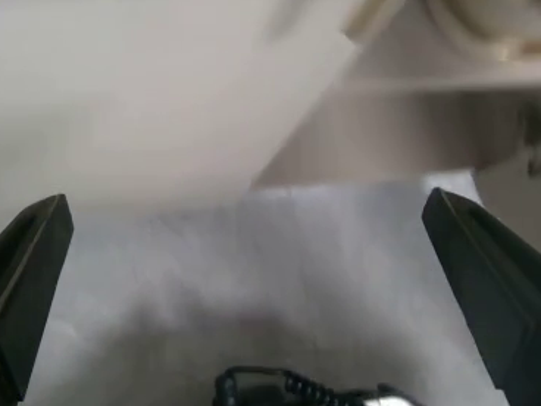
The point at (349, 178) is at a depth of 0.737m.
Of the point at (321, 147) and the point at (112, 112), the lower depth value goes to the point at (112, 112).
The point at (165, 337) lies at roughly 0.701m from the camera.
The camera depth at the point at (369, 133) is 0.757m.
